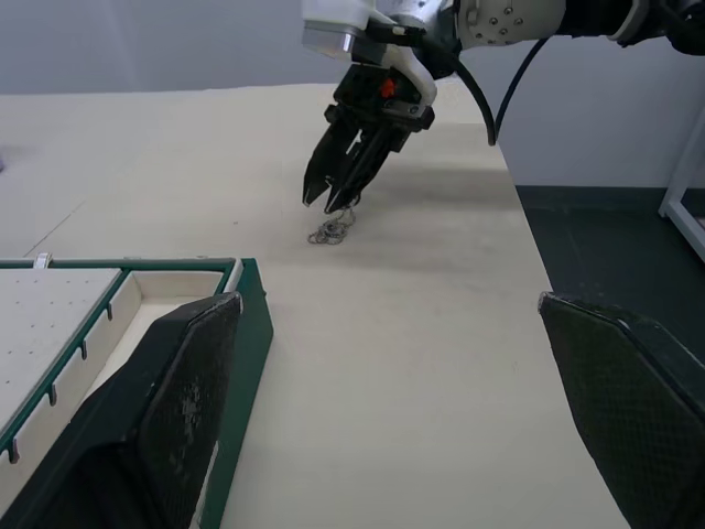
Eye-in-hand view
Report the depth value at the spot at (402, 319).
(A) 0.268 meters (B) 0.419 meters (C) 1.027 meters (D) 0.656 meters
A
Report the depth value at the spot at (90, 304).
(A) 0.142 meters (B) 0.219 meters
B
Report the depth value at the spot at (444, 422).
(A) 0.065 meters (B) 0.118 meters (C) 0.212 meters
C
Report the depth value at the spot at (107, 331).
(A) 0.110 meters (B) 0.223 meters (C) 0.055 meters (D) 0.451 meters
B
Report the depth value at the spot at (116, 326).
(A) 0.123 meters (B) 0.230 meters (C) 0.432 meters
B
Report the depth value at the spot at (487, 258).
(A) 0.479 meters (B) 0.305 meters
B
Say how far the spot at (209, 344) is from the spot at (487, 258).
(A) 1.848 meters (B) 0.256 meters (C) 0.957 meters (D) 0.495 meters
B
